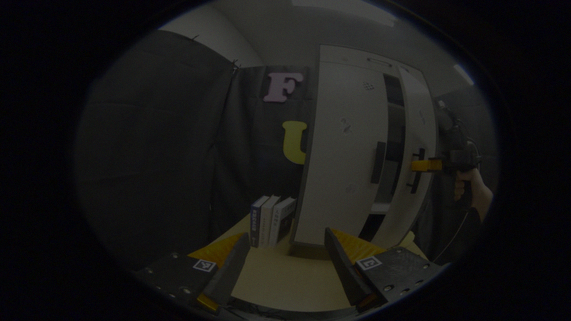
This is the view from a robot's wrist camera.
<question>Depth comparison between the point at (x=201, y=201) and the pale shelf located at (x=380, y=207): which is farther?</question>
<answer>the point at (x=201, y=201)</answer>
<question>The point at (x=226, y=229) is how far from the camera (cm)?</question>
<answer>Approximately 108.7 centimetres.</answer>
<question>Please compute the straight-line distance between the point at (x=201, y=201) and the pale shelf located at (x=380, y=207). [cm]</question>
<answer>approx 109.4 centimetres</answer>
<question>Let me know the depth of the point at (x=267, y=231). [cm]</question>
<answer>59.1 centimetres, roughly.</answer>
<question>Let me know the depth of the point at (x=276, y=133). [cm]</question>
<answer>Maybe 99.7 centimetres.</answer>
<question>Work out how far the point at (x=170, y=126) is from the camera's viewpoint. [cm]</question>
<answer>Around 61.4 centimetres.</answer>
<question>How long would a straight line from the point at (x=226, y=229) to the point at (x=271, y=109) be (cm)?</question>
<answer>Straight line: 123.0 centimetres.</answer>
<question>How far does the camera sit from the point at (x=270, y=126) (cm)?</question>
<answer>Around 100.3 centimetres.</answer>
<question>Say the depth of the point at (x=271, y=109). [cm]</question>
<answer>It's 100.8 centimetres away.</answer>
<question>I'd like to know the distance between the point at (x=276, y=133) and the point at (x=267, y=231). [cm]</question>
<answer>It comes to 73.0 centimetres.</answer>
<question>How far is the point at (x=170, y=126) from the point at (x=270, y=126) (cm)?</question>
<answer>Looks like 69.1 centimetres.</answer>
